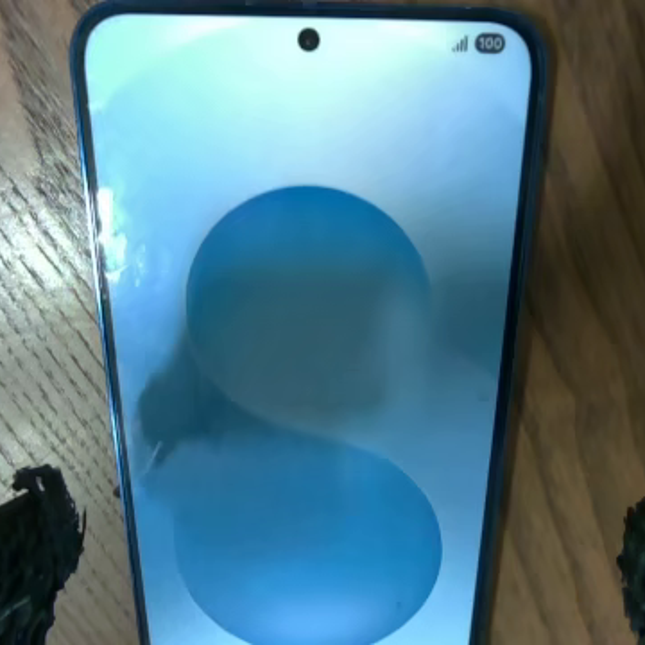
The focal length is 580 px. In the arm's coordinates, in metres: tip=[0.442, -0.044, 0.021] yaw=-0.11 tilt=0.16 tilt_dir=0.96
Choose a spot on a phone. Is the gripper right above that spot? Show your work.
Phone: at (312, 135)
Spot straight below the gripper: (337, 464)
Error right in the picture ≈ -0.004 m
Error up in the picture ≈ 0.061 m
Picture right, in the arm's axes = (cos(yaw), sin(yaw)) = (cos(-0.11), sin(-0.11)) = (0.994, -0.110)
Picture up, in the arm's axes = (-sin(yaw), cos(yaw)) = (0.110, 0.994)
Move = error right × picture right + error up × picture up = -0.004 × (0.994, -0.110) + 0.061 × (0.110, 0.994) = (0.003, 0.061) m
New position = tip + move = (0.442, -0.044) + (0.003, 0.061) = (0.445, 0.017) m
Distance to move = √(0.003² + 0.061²) = 0.061 m
Lined up (within 0.02 m)? 0.061 ≥ 0.02, so no
